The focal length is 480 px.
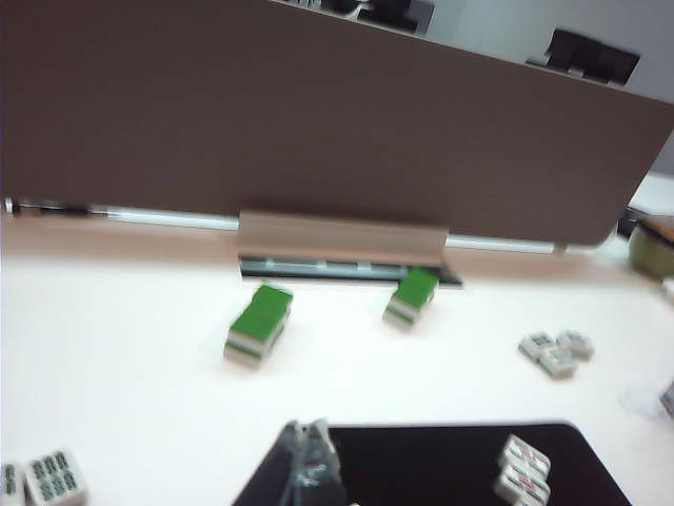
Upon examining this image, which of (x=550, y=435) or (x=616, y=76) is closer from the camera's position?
(x=550, y=435)

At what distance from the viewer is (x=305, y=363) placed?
1.854ft

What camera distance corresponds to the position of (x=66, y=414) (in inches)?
17.05

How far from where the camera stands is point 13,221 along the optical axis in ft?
2.166

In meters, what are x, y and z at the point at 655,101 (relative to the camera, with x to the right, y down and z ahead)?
(0.545, -0.268, 0.844)

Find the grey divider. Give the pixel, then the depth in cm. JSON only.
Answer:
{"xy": [317, 127], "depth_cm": 70.1}

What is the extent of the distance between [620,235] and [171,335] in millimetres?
1100

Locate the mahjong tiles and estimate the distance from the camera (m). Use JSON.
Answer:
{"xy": [521, 468], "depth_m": 0.477}

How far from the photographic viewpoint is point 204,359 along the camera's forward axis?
531 millimetres

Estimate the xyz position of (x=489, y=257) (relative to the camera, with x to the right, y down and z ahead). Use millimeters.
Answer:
(283, 7, 944)

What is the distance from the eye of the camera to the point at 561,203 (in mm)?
933

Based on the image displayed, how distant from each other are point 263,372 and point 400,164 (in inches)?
16.16

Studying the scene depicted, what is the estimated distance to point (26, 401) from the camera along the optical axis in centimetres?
43.4

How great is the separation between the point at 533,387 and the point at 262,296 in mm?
372

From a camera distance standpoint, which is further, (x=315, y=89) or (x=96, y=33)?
(x=315, y=89)

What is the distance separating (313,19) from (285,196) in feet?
0.850

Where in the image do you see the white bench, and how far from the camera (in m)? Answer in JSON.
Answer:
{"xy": [127, 349], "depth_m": 0.516}

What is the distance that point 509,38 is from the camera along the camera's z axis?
402.8cm

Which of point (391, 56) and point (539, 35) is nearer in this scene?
point (391, 56)

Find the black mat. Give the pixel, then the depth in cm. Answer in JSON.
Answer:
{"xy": [442, 464], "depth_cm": 48.4}

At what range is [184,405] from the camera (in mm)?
472
